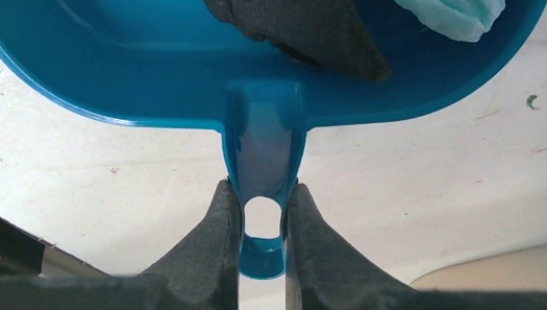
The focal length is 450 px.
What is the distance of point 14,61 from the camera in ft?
0.305

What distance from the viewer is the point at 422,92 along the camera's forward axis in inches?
4.17

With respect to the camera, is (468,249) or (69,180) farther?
(468,249)

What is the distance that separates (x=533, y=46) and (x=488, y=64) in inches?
3.36

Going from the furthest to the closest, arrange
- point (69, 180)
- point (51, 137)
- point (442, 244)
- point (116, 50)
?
point (442, 244) > point (69, 180) > point (51, 137) > point (116, 50)

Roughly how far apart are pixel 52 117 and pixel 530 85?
189 millimetres

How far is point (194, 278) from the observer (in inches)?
3.01

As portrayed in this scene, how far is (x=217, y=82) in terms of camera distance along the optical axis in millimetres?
114

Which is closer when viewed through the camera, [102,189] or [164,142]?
[164,142]

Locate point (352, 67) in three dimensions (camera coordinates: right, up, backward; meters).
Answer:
(0.020, 0.022, -0.113)

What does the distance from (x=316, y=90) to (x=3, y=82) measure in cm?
11.0

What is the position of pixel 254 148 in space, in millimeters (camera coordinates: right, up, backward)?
(-5, 2, -121)

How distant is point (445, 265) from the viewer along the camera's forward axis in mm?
339

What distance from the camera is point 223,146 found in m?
0.113

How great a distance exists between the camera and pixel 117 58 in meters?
0.115

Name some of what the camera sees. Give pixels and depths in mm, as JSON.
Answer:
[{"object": "blue dustpan", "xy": [86, 65], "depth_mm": 109}]

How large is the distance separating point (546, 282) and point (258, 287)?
0.202 meters

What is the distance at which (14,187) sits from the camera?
201 millimetres
